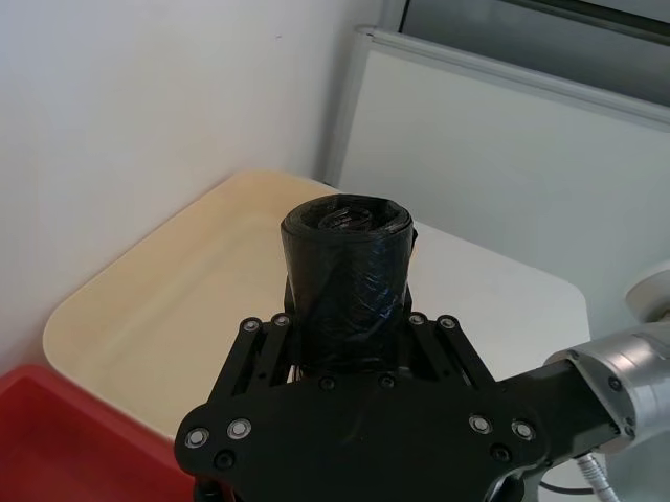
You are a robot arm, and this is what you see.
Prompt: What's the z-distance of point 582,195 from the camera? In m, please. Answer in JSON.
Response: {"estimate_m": 0.875}

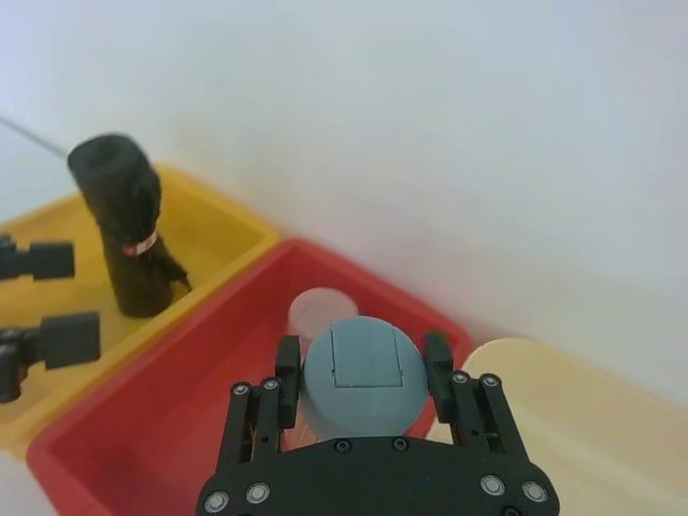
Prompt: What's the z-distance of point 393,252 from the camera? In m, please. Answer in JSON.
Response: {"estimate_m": 0.353}

